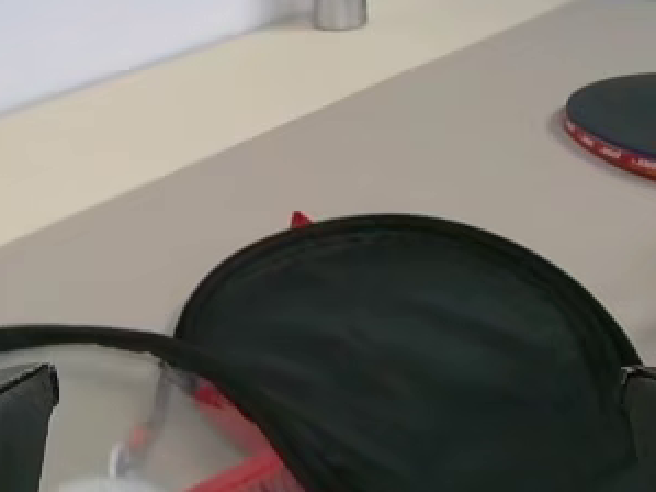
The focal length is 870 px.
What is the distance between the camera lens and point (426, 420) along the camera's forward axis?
0.328 metres

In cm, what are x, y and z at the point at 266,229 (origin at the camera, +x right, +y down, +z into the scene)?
(-3.4, -0.8, 47.7)

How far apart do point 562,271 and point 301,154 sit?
0.222 m

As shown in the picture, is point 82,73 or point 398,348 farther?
point 82,73

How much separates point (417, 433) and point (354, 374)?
43 millimetres

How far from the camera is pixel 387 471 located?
0.302 meters

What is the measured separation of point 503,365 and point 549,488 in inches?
2.75

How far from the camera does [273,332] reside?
0.377 meters

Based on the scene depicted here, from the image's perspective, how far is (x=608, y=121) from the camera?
56.4 cm

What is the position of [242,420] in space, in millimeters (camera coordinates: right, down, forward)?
(-31, 63, 311)

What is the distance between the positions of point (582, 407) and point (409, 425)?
0.213 ft

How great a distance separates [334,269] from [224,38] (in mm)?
475

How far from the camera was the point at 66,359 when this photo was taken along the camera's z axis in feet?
1.220

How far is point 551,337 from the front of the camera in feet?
1.205

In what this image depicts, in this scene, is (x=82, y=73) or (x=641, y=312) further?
(x=82, y=73)

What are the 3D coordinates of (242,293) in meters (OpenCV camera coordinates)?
(-0.040, 0.022, 0.404)

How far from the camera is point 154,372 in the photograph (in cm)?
36.1

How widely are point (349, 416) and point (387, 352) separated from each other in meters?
0.046

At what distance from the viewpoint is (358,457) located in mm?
307

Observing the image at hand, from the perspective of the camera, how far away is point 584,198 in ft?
1.642
